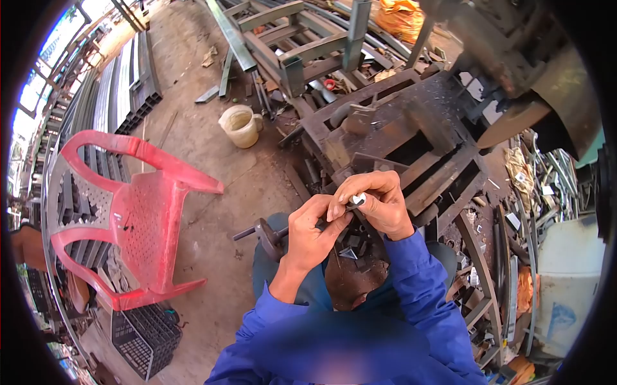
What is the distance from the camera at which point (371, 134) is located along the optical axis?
43.7 cm

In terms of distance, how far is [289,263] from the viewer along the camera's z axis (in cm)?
30.1

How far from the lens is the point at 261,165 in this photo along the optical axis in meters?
0.842

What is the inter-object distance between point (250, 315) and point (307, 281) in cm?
16.0

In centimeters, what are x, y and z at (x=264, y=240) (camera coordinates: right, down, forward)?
(-8.1, 8.2, 33.6)

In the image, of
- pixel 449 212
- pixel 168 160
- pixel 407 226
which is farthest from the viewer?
pixel 449 212

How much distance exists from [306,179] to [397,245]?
56.3cm

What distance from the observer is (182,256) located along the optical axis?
78.1cm

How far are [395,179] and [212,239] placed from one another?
0.806m

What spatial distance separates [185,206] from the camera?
0.799 meters

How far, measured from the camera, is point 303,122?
25.46 inches

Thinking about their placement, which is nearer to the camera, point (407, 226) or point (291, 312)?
point (407, 226)

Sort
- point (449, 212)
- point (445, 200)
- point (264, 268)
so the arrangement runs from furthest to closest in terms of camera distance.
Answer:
point (445, 200) > point (449, 212) > point (264, 268)

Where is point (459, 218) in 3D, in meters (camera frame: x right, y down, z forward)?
(0.560, 0.094, 0.584)

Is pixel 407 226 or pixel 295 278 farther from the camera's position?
pixel 295 278

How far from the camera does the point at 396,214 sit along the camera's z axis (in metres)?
0.228

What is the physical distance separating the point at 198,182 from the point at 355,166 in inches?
20.88

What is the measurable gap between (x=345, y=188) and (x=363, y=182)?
2.2 cm

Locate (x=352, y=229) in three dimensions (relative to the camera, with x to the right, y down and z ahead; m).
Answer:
(0.164, 0.140, 0.750)

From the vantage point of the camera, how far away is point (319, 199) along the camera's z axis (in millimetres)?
292

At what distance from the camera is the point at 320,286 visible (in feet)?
1.451

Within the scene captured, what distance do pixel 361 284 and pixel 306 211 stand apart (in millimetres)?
618

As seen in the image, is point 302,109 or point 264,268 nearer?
point 264,268
